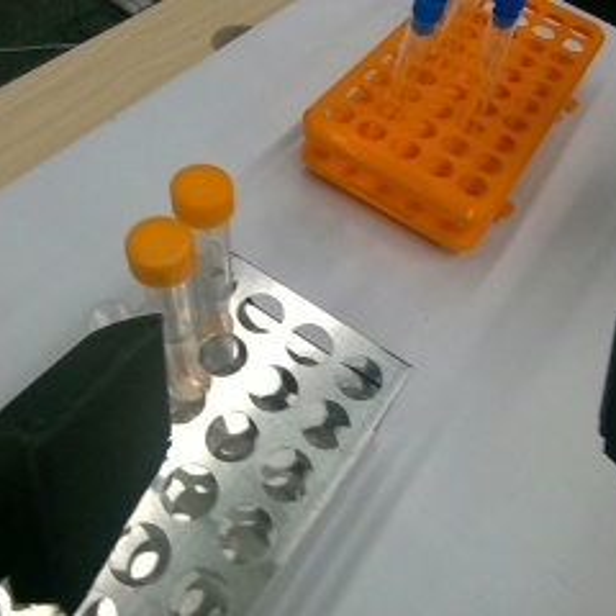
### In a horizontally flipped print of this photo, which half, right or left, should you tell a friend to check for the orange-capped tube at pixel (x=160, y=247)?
Right

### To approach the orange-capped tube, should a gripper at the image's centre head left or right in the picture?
Left

